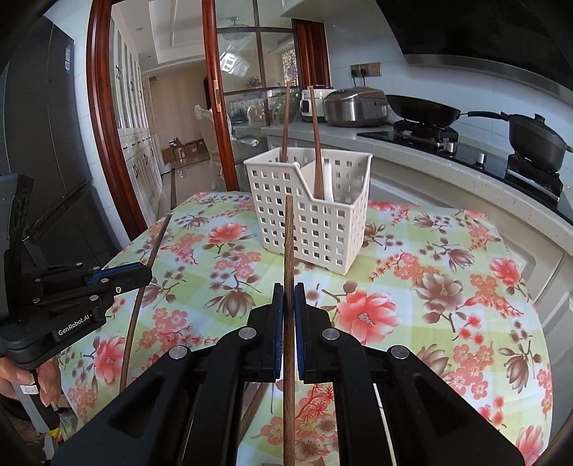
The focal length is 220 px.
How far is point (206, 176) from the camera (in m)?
3.354
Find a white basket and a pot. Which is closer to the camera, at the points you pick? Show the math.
White basket: at (329, 233), depth ≈ 26.6 cm
Pot: at (355, 107), depth ≈ 88.7 cm
Comparison: 26.6 < 88.7
Answer: white basket
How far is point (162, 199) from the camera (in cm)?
277.1
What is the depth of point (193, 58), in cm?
336.4
